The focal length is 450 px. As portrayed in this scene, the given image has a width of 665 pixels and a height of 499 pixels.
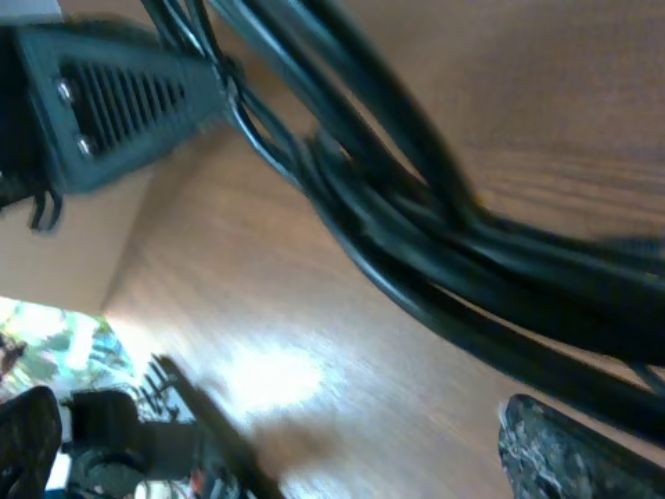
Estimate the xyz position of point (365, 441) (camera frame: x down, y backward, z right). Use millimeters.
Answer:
(158, -375, 26)

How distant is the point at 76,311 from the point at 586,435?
100.6 cm

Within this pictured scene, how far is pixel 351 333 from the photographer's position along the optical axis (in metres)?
0.419

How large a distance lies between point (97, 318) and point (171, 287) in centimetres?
32.9

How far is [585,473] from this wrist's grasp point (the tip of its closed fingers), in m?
0.054

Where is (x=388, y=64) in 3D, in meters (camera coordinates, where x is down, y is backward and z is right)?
(-0.198, -0.490, 0.059)

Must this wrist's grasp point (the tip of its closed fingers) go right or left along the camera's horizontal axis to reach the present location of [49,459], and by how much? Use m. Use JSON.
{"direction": "left", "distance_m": 0.047}

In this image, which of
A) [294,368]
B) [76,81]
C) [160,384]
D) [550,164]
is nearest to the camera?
[76,81]

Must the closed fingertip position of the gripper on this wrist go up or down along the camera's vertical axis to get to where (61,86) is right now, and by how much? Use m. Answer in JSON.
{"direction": "up", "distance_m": 0.096}

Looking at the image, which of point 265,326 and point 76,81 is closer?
point 76,81

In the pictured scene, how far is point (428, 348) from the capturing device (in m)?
0.360

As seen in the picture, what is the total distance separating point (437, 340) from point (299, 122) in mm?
346

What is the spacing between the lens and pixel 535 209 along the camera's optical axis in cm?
33.4

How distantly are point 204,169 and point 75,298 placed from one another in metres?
0.416

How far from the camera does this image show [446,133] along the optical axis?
408mm

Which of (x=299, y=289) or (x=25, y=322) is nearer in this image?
(x=299, y=289)

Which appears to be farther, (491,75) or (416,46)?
(416,46)

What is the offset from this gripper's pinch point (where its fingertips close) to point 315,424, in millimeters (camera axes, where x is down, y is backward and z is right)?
(128, -322, -6)

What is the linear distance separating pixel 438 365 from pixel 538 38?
0.269 metres

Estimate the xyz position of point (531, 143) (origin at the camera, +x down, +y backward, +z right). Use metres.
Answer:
(-0.079, -0.351, 0.147)

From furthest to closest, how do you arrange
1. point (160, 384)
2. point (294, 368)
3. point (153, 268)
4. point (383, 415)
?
1. point (153, 268)
2. point (160, 384)
3. point (294, 368)
4. point (383, 415)

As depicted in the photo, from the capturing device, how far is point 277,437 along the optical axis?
44.5 cm

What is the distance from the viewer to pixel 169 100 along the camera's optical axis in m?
0.159

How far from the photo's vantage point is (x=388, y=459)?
1.165ft

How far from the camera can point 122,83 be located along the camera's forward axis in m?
0.158

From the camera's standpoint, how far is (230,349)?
54.5cm
